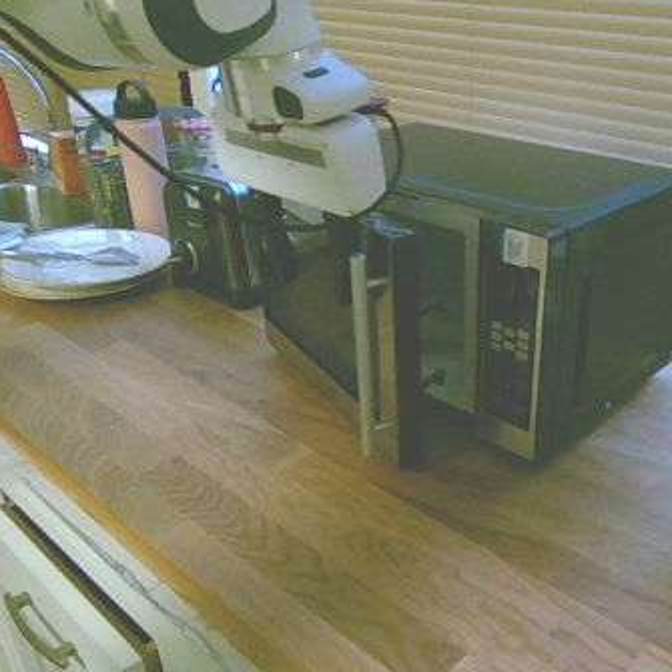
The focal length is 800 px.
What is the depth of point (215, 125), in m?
0.716
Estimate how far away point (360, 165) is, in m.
0.621
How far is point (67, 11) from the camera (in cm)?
53.7
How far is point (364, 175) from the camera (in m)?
0.626
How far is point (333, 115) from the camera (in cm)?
60.1
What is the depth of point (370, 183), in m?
0.632
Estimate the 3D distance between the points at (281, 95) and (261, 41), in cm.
4.1
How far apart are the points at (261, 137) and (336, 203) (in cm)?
9.9
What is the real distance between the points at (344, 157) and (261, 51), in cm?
9.8
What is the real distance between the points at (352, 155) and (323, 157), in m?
0.031
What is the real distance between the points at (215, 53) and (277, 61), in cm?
7.5
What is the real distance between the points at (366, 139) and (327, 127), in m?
0.032
